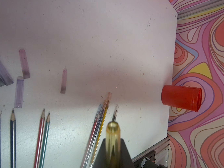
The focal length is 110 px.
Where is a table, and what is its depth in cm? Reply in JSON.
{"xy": [90, 29], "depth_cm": 28.0}
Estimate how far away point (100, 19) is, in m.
0.298
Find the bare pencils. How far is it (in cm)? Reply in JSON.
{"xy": [13, 139], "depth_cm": 18.9}
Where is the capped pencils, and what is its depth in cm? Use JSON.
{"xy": [97, 122], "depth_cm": 31.0}
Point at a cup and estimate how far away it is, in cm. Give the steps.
Pixel: (181, 99)
Opposite edges: (179, 108), (183, 86)
Size in pixels = sqrt((183 - 179)^2 + (108 - 86)^2) = 22 px
Physical size: about 10.1 cm
Depth = focal length * physical size / size in pixels = 110 * 10.1 / 22 = 50.5 cm
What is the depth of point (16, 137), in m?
0.195
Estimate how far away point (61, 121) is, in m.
0.245
